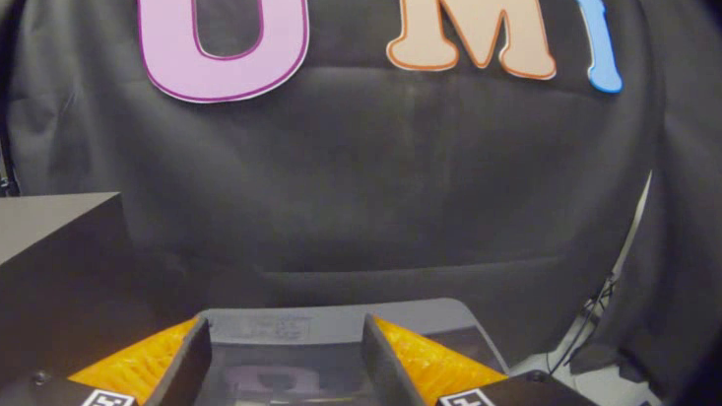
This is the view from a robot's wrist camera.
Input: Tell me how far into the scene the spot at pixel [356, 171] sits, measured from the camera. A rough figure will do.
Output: 18in
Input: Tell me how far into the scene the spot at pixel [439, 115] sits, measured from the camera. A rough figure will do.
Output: 18in
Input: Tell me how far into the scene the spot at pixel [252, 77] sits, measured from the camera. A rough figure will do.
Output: 15in
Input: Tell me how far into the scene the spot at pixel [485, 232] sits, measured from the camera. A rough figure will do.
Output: 21in
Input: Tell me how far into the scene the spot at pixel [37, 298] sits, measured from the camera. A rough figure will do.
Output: 4in
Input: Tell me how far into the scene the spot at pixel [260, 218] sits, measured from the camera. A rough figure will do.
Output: 18in
